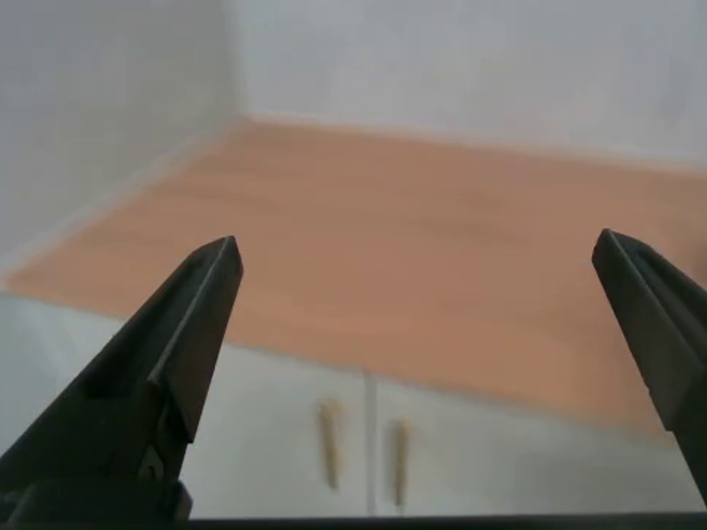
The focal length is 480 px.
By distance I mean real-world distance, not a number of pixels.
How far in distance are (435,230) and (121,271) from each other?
0.366 meters

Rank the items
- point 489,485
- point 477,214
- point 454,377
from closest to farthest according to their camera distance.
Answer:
1. point 454,377
2. point 489,485
3. point 477,214

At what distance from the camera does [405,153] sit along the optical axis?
799 millimetres

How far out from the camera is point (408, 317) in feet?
1.535

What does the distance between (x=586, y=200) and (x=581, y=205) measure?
0.017 meters

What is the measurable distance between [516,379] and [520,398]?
0.019 meters

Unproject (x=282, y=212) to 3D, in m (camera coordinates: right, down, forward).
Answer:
(-0.093, -0.069, 0.637)

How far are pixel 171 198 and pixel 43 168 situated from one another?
0.154 m

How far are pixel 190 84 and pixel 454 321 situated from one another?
667mm

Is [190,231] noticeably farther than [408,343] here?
Yes

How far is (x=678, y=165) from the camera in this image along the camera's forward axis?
0.778 meters

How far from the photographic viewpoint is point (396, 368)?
41.6 cm

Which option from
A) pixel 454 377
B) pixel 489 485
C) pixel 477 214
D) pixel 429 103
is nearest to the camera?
pixel 454 377

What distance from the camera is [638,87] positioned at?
75.7cm

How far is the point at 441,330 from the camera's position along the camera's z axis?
45.1 centimetres

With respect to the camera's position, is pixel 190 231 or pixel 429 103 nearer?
pixel 190 231

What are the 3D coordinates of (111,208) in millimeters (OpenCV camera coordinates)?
(-320, -75, 649)

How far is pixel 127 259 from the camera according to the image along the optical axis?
0.554 metres

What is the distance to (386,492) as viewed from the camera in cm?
59.6

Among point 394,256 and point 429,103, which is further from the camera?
point 429,103

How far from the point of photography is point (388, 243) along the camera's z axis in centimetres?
57.6

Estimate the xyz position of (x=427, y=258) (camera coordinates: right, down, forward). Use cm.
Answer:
(8.7, -0.8, 54.9)

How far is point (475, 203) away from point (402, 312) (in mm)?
253
